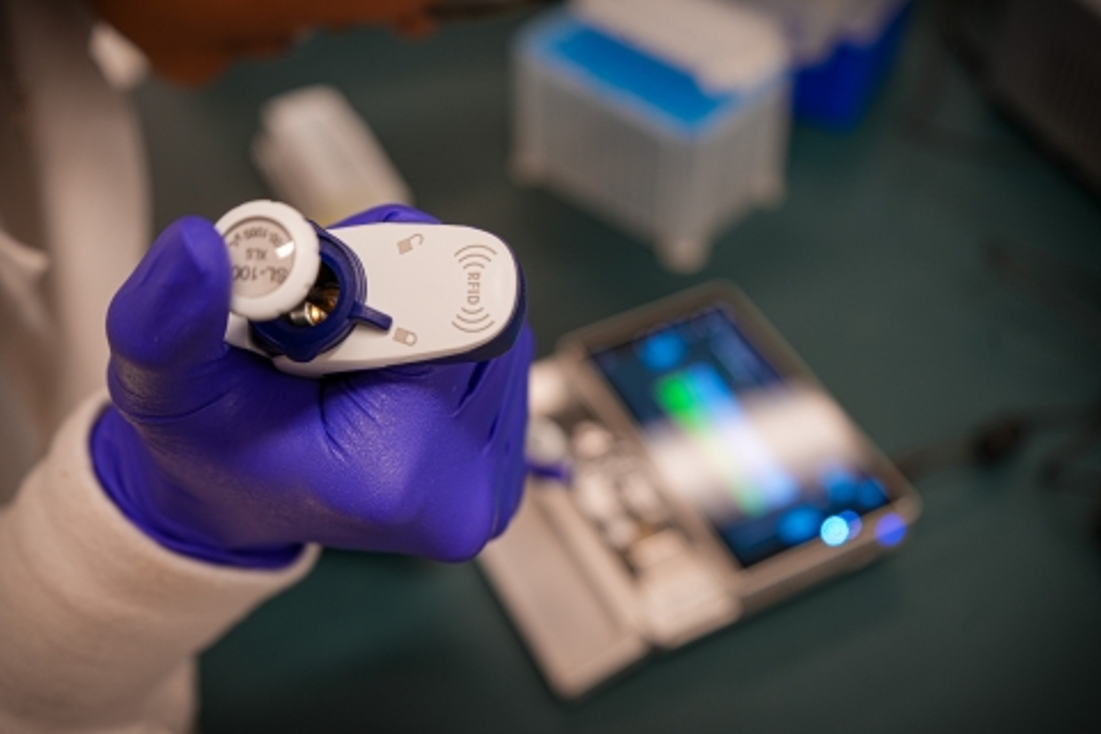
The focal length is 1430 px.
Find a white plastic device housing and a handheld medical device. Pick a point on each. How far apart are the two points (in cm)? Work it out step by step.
White plastic device housing: at (418, 297), depth: about 34.5 cm
Handheld medical device: at (368, 292), depth: about 34.4 cm
Offset in the image plane: about 1.2 cm
Depth offset = 34.5 - 34.4 = 0.1 cm
Total distance = sqrt(offset in the image plane^2 + depth offset^2) = sqrt(1.2^2 + 0.1^2) = 1.2 cm
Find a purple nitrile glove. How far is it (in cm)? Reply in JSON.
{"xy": [294, 432], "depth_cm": 35.6}
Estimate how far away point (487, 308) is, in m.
0.342
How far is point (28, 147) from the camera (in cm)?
49.2
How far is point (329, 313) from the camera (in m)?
0.335
